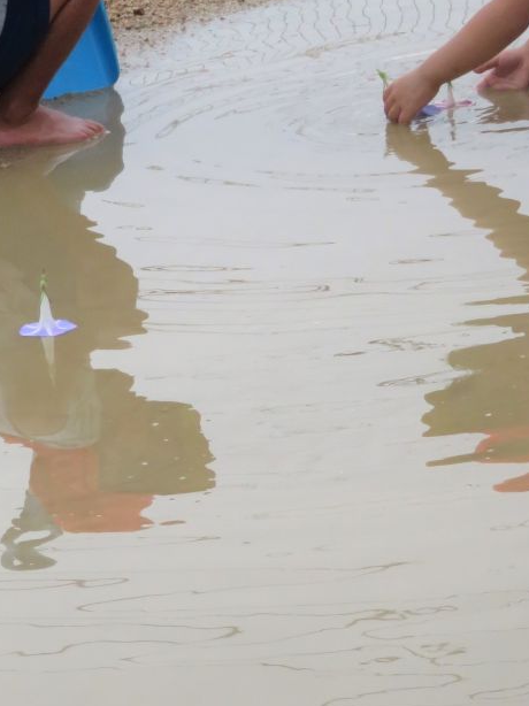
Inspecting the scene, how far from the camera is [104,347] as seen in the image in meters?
3.03

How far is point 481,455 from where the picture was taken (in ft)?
8.22

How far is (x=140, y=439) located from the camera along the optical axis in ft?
8.75

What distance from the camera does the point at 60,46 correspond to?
4133 mm

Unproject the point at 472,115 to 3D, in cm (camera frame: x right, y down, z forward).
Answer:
(49, -56, 412)

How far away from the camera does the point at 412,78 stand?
3.89 m

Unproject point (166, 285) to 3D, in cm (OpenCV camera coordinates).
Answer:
(-19, -13, 325)

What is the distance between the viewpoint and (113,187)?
381 centimetres

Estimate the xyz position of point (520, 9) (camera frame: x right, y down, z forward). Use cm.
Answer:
(54, -73, 373)

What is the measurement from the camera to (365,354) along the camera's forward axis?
2854 millimetres

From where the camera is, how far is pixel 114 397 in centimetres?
284

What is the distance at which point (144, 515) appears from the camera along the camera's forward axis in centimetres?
244
